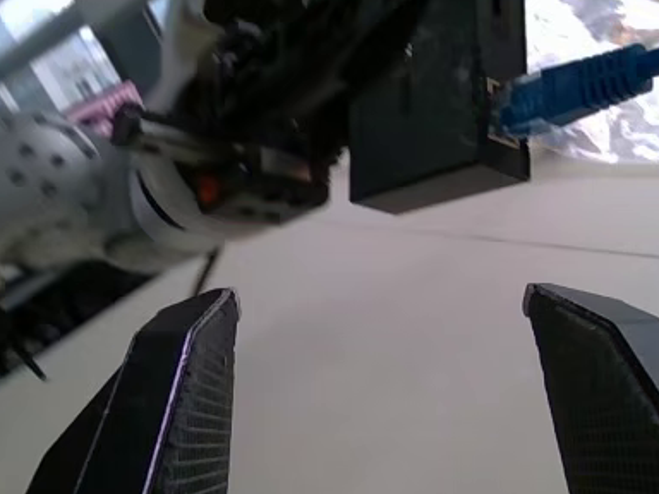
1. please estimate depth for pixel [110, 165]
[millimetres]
259 millimetres
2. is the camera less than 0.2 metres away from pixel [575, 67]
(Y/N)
Y
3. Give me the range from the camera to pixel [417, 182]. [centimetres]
15 centimetres
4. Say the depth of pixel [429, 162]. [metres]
0.15 metres
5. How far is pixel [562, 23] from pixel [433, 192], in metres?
0.50 metres
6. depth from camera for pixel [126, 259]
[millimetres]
276 millimetres
